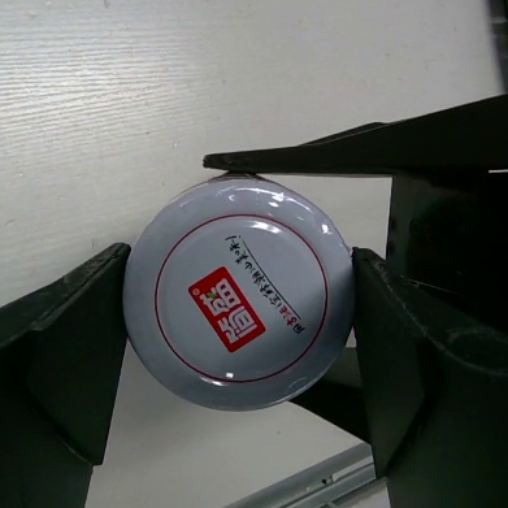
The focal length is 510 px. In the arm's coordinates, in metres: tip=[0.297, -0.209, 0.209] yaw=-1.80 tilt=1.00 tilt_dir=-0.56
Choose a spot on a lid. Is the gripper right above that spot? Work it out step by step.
Lid: pixel (244, 274)
Spot straight below the gripper: (243, 258)
Error right in the picture: about -0.009 m
Error up in the picture: about -0.002 m
Picture right, in the arm's axes = (cos(yaw), sin(yaw)) = (cos(-1.80), sin(-1.80)) = (-0.227, -0.974)
Picture up, in the arm's axes = (-sin(yaw), cos(yaw)) = (0.974, -0.227)
Move = error right * picture right + error up * picture up = -0.009 * (-0.227, -0.974) + (-0.002) * (0.974, -0.227) = (0.000, 0.009) m
Target = tip + move = (0.297, -0.209) + (0.000, 0.009) = (0.297, -0.200) m
Length of the move = sqrt(0.000^2 + 0.009^2) = 0.009 m
Lined up (within 0.02 m)? 0.009 < 0.02, so yes
